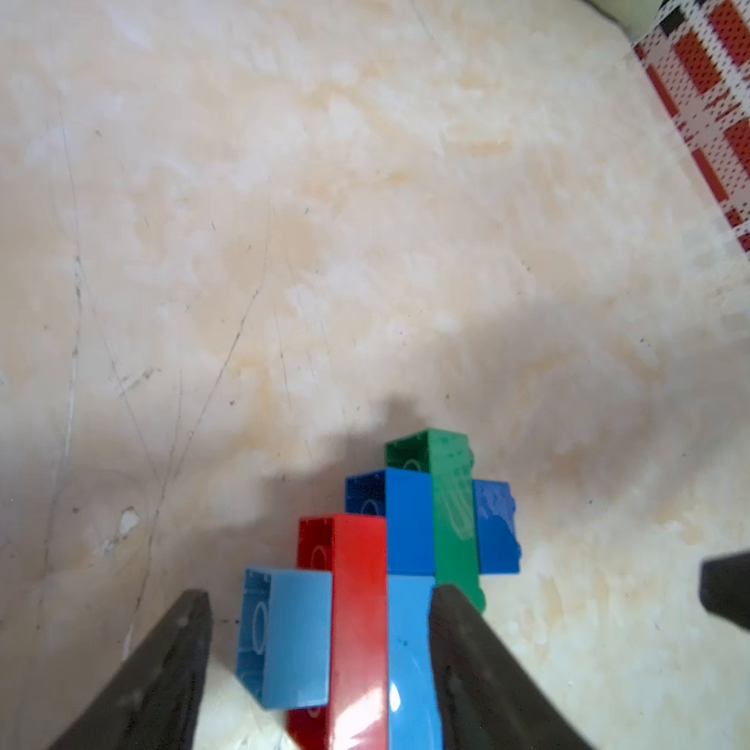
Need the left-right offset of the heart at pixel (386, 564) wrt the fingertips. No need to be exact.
2 cm right
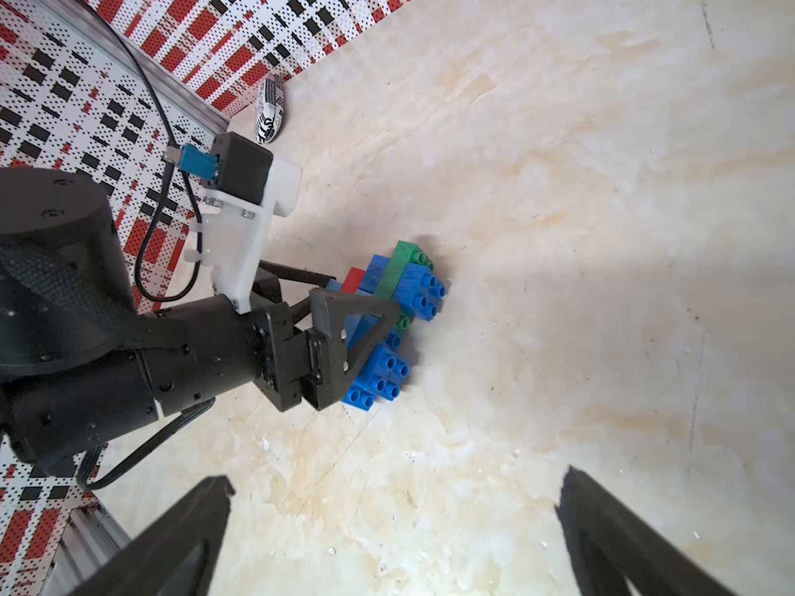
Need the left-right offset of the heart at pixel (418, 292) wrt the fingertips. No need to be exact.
2 cm right
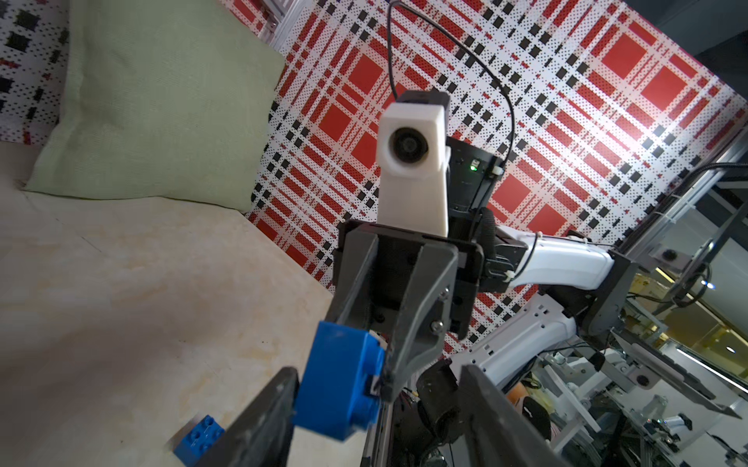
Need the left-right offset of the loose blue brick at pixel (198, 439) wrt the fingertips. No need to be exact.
17 cm left
